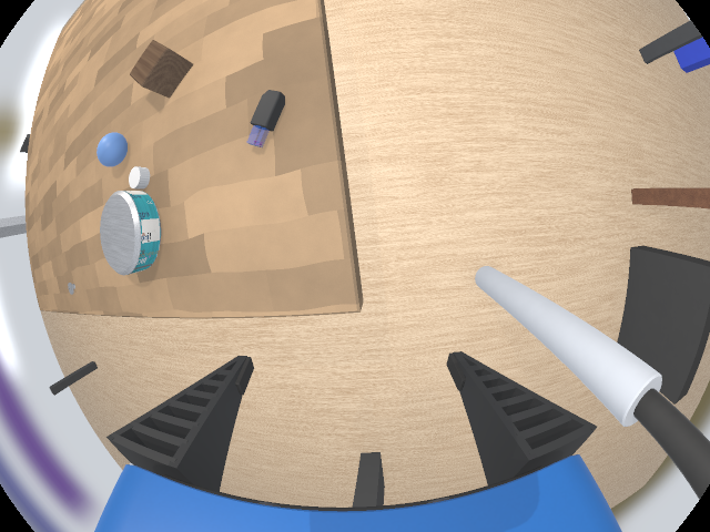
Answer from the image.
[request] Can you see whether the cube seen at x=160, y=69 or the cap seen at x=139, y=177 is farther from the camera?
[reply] the cap
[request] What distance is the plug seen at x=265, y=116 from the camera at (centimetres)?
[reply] 16.0 centimetres
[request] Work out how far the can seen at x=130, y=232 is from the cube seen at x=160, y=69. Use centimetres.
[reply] 15.6 centimetres
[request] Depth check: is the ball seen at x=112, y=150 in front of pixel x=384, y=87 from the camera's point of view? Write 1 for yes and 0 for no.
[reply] 1
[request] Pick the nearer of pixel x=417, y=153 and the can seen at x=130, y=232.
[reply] the can seen at x=130, y=232
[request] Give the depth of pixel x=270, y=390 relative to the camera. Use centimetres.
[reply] 111.3 centimetres
